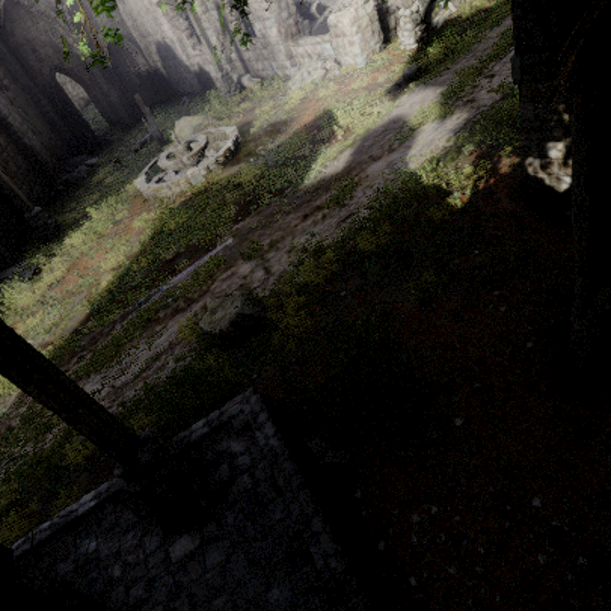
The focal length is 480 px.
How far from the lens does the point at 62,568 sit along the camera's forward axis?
266 inches

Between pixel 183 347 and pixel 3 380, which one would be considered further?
pixel 3 380

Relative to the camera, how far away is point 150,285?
1343cm

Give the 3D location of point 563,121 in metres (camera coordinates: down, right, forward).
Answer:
(-3.00, 4.23, 7.93)

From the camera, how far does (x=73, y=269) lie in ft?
54.5

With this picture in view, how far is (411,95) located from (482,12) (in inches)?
218

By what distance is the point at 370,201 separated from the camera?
1163 centimetres

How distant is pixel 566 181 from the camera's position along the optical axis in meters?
8.60

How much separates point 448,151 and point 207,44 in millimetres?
16101

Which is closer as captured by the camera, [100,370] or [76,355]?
[100,370]

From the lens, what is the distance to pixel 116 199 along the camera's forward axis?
20326 mm

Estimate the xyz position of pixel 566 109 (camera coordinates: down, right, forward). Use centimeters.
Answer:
(-313, 418, 776)

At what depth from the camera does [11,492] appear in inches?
382

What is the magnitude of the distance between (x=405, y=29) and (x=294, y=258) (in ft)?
37.6

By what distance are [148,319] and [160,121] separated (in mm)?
18129

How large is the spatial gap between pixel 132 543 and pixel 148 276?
857cm

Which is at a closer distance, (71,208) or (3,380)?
(3,380)

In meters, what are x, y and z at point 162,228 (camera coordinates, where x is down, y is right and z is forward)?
(-2.41, -4.53, 15.80)

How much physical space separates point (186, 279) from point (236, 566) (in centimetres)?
813

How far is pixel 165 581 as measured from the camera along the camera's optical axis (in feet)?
19.6

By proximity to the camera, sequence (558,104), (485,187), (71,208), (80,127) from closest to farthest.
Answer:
(558,104) < (485,187) < (71,208) < (80,127)

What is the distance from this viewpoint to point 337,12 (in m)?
18.3

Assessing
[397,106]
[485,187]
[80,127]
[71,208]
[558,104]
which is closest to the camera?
[558,104]
